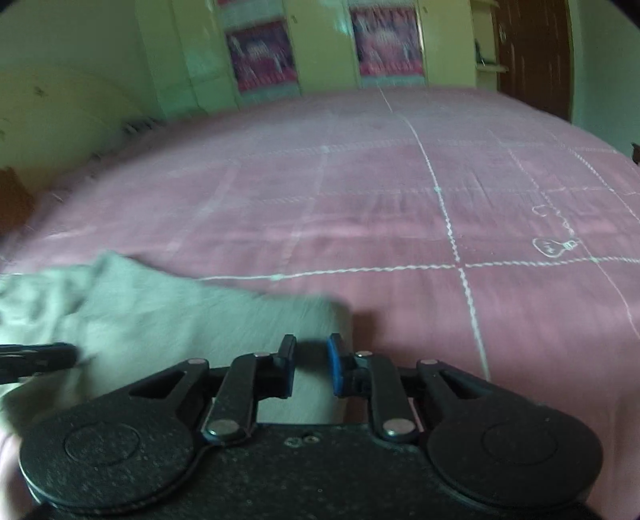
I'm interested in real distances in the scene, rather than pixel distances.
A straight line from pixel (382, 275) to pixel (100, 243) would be 47.3 centimeters long.
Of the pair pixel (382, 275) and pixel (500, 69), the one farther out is pixel (500, 69).
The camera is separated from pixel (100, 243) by 41.3 centimeters.
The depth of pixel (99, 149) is 103.9 centimeters.
